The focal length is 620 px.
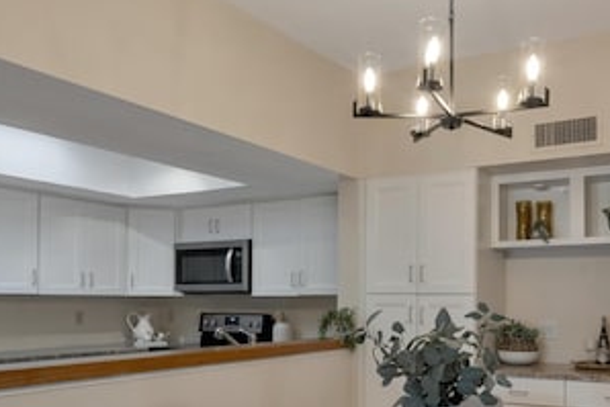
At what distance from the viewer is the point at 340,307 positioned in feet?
13.3

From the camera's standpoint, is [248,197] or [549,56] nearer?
[549,56]

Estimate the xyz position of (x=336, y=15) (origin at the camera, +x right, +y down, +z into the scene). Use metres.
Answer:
(0.18, -0.94, 3.34)

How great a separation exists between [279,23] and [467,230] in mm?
1548

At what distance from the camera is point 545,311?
148 inches

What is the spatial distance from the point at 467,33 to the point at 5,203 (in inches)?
134

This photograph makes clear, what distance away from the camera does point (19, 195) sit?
485 centimetres

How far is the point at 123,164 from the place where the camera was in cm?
507

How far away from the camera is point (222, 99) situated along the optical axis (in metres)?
3.16

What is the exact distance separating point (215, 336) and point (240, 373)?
7.61ft

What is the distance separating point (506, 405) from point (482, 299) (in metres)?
0.66

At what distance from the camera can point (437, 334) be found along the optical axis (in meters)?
1.88

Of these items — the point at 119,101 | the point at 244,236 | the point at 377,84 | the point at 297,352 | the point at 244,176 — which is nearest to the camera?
the point at 377,84

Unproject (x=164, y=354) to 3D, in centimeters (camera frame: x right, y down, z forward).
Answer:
(-60, 67, 275)

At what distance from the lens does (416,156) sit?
3.94 meters

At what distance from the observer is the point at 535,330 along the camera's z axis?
367cm

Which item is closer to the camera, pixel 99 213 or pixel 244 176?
pixel 244 176

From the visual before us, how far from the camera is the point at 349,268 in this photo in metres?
4.09

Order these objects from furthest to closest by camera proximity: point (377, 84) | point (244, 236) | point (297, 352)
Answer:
point (244, 236) → point (297, 352) → point (377, 84)

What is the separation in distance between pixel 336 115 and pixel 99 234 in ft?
7.99

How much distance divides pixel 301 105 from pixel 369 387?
1.77 meters

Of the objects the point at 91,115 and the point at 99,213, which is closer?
the point at 91,115

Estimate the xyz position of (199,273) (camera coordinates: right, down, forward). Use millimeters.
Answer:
(-828, 578, 5105)
